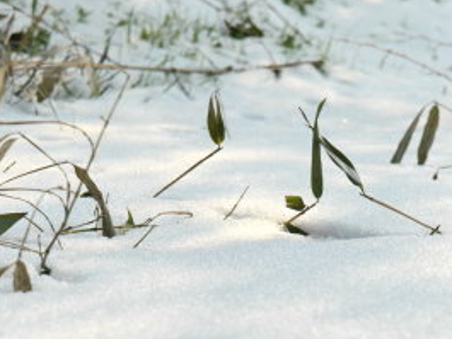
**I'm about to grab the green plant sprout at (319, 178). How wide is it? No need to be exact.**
It measures about 9 centimeters.

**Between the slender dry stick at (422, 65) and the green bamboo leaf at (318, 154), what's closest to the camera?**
The green bamboo leaf, I think.

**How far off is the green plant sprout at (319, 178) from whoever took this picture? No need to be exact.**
Estimated at 111 centimeters.

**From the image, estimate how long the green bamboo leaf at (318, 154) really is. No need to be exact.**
9 centimeters, roughly.

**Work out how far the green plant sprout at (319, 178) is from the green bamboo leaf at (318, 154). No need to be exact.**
About 2 centimeters apart.

